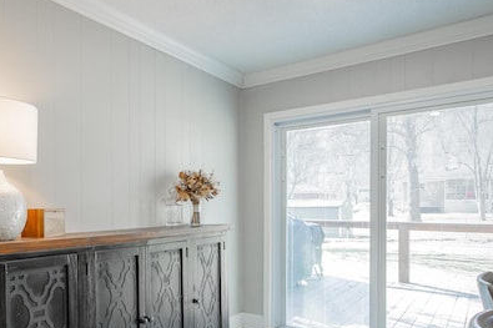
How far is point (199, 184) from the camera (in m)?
3.06
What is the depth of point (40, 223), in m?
2.01
